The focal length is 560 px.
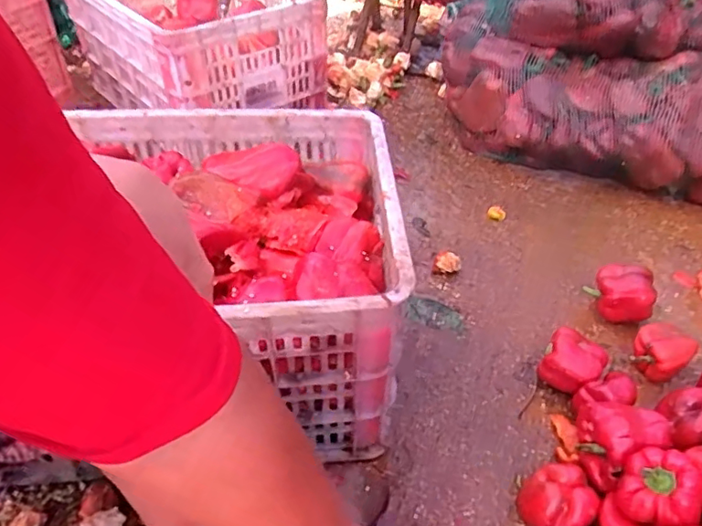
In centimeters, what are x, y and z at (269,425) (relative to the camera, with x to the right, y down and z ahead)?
(-4.0, 8.1, 28.2)

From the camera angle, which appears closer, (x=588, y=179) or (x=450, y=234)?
(x=450, y=234)

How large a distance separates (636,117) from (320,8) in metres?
0.659

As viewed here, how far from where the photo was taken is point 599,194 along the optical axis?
3.746ft

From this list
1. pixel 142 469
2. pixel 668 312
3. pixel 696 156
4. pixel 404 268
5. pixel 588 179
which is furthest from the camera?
pixel 588 179

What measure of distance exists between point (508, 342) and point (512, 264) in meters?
0.191

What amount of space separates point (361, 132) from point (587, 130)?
1.838 ft

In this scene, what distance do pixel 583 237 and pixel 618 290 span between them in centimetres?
22.0

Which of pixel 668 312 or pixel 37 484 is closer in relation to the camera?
pixel 37 484

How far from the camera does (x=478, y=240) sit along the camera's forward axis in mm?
1028

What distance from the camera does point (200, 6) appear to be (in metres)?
1.408

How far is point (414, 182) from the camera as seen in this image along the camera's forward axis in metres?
1.158

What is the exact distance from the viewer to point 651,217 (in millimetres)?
1088

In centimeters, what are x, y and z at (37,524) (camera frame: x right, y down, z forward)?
(-34.6, 29.0, 63.9)

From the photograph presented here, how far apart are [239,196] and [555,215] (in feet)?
2.268

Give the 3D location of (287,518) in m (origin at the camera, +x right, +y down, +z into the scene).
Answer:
(-0.034, 0.140, 0.308)

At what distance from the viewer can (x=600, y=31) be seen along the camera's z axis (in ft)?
3.525

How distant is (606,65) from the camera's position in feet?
3.752

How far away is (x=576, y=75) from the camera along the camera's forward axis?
112.5 cm

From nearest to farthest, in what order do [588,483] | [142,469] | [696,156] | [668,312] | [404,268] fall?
[142,469] → [404,268] → [588,483] → [668,312] → [696,156]

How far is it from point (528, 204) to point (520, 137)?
0.447 ft

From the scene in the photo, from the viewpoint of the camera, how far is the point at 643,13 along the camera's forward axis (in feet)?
3.507

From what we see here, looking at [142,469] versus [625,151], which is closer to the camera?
[142,469]
